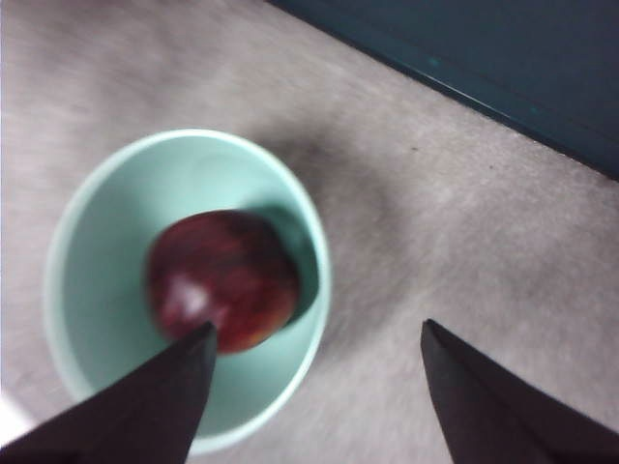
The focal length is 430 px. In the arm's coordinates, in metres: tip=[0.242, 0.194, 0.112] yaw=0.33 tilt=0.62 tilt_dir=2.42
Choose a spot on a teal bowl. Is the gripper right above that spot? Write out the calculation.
Teal bowl: at (170, 176)
Where the gripper would land: (378, 322)
Offset right in the image ~ -0.083 m
Offset up in the image ~ 0.064 m
Image right, in the arm's axes = (cos(yaw), sin(yaw)) = (cos(0.33), sin(0.33)) = (0.946, 0.324)
Image up, in the arm's axes = (-sin(yaw), cos(yaw)) = (-0.324, 0.946)
Move = offset right * image right + offset up * image up = -0.083 * (0.946, 0.324) + 0.064 * (-0.324, 0.946) = (-0.099, 0.034) m
Goal = tip + move = (0.242, 0.194) + (-0.099, 0.034) = (0.143, 0.228) m
Length of the move = sqrt((-0.099)**2 + 0.034**2) = 0.105 m
Lined up (within 0.02 m)? 0.105 >= 0.02, so no
